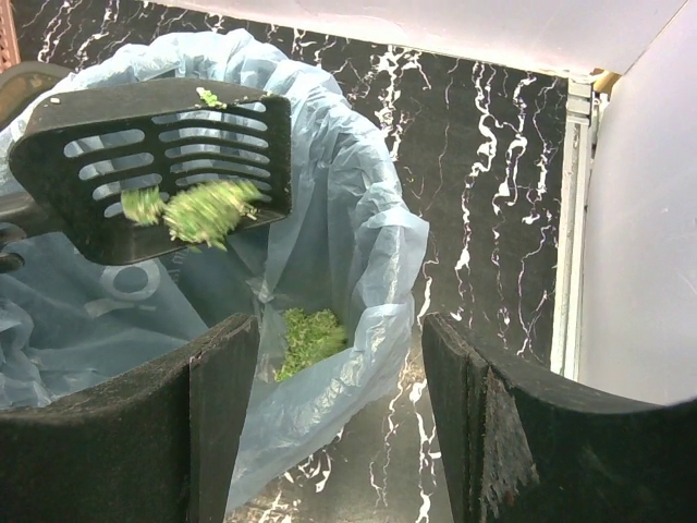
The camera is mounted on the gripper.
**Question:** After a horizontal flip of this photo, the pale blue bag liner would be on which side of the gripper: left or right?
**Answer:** right

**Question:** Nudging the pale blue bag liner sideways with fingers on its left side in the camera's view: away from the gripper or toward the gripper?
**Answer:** toward the gripper

